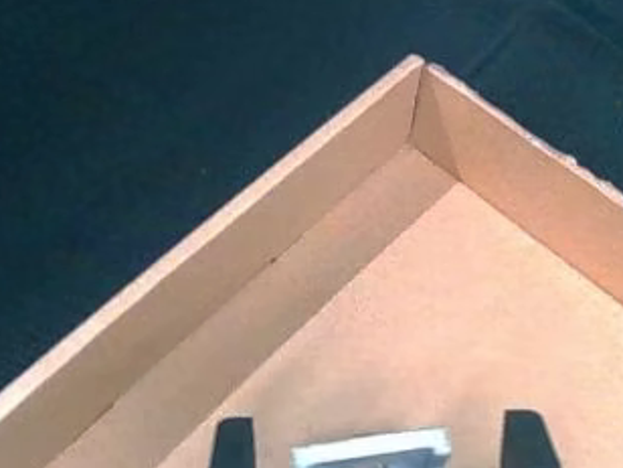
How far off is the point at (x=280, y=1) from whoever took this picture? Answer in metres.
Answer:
0.308m, roughly.
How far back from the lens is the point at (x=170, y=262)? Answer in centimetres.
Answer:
The point at (x=170, y=262) sits about 20.7cm away.
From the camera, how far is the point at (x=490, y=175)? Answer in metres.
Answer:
Maybe 0.255m.
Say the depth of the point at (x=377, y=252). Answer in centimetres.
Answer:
Maybe 25.4cm.
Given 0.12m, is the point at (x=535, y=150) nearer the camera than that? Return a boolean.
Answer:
False
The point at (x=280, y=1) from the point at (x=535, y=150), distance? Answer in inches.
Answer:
Straight line: 5.0in.
